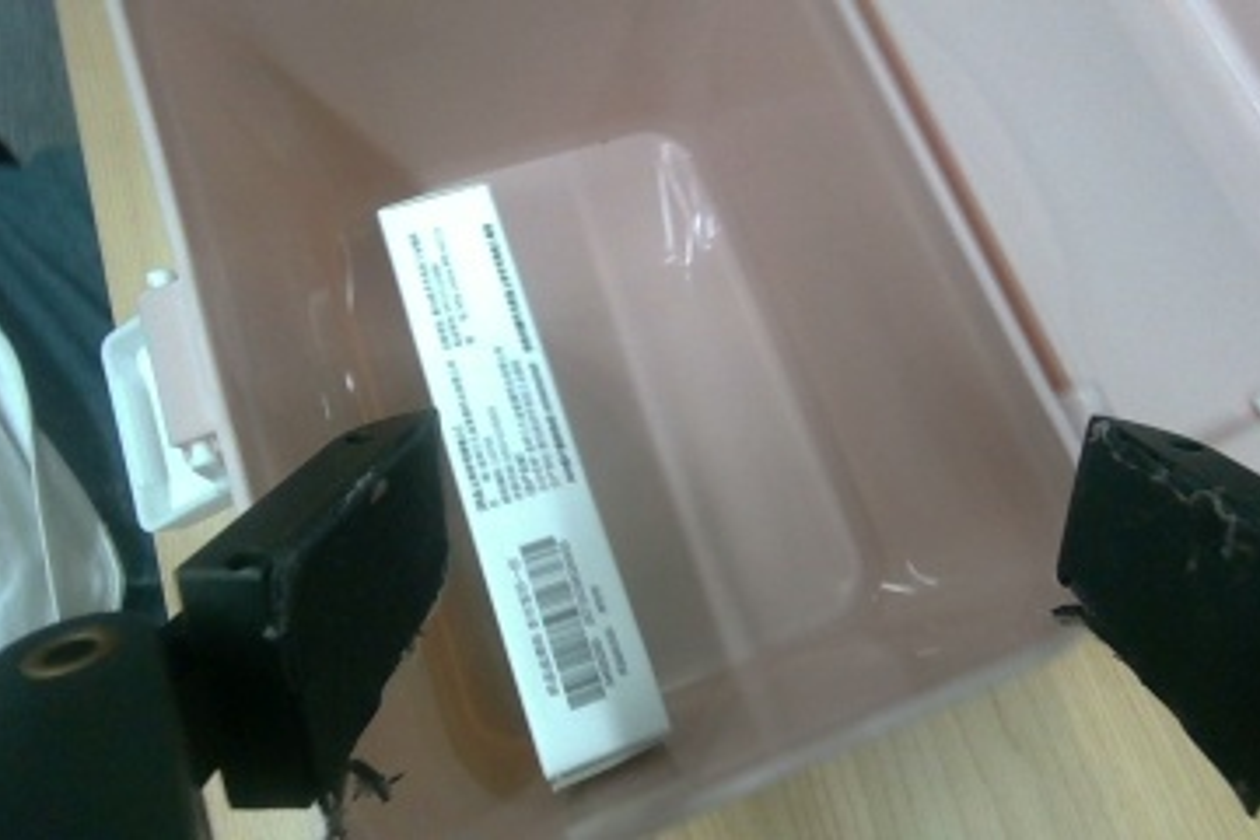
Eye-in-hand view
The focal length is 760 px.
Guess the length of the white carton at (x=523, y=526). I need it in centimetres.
14.1 cm or so.
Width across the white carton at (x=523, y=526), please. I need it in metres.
0.027 m
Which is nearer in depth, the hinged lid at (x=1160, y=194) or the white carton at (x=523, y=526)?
The white carton sits closer.
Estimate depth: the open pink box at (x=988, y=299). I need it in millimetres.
It's about 163 mm away.
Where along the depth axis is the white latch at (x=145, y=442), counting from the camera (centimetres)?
Close to 16.1 cm.
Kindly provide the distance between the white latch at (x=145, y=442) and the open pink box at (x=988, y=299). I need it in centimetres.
I get 18.3 cm.
